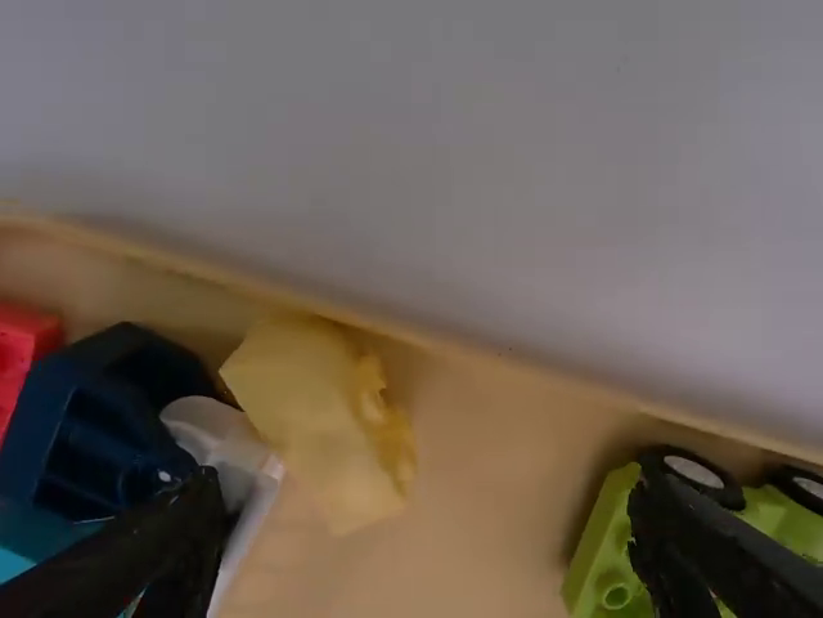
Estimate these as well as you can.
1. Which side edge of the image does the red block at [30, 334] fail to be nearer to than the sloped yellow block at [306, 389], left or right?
right
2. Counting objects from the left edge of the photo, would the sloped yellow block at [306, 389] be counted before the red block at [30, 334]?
no
